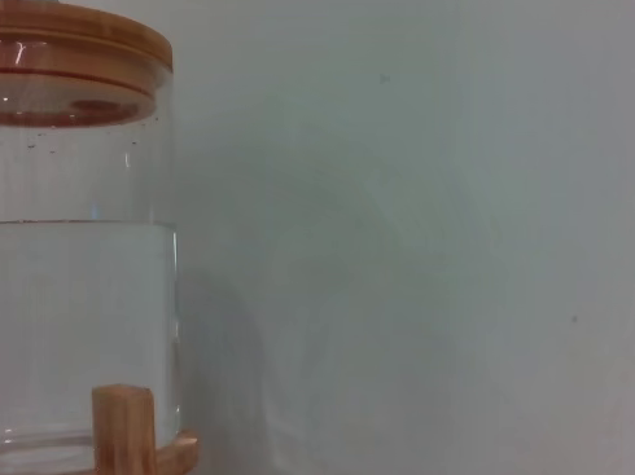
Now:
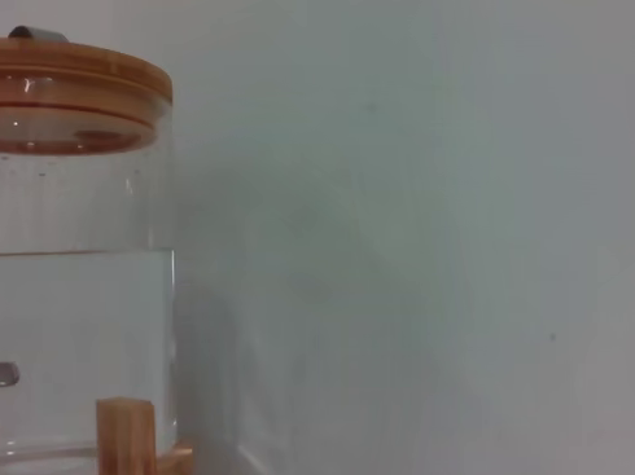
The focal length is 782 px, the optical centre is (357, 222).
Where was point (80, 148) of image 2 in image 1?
[73, 118]
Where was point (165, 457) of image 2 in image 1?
[166, 448]
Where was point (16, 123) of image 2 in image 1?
[5, 92]
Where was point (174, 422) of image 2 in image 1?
[177, 409]
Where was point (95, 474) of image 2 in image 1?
[91, 466]
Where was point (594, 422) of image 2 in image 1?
[622, 413]
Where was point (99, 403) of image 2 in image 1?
[94, 391]
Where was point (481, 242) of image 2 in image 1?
[502, 221]
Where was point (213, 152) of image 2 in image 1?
[217, 125]
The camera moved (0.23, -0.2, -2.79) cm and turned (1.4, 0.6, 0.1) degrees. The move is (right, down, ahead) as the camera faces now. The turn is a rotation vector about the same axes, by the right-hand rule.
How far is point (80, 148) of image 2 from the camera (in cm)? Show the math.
Same point in image 1: (73, 118)
Lens distortion: small
Without the rotation = (73, 118) rotated by (-1.4, -0.6, -0.1) degrees = (64, 138)
Shift in x = 64 - 80 = -16 px
Pixels from centre = 64 - 357 = -293 px
Depth = (focal length * move right - pixels from centre * move ahead) / shift = (782 * 0.23 - (-293) * (-2.79)) / (-16) = (179.86 - 817.47) / (-16) = -637.61 / (-16) = 39.9 cm
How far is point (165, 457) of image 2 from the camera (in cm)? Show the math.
Same point in image 1: (166, 448)
Lens distortion: small
Without the rotation = (166, 448) rotated by (-1.4, -0.6, -0.1) degrees = (156, 470)
Shift in y = 470 - 457 = 13 px
Pixels from centre = 470 - 222 = 248 px
Depth = (focal length * move down - pixels from centre * move ahead) / shift = (782 * (-0.2) - 248 * (-2.79)) / 13 = (-156.4 - (-691.92)) / 13 = 535.52 / 13 = 41.2 cm
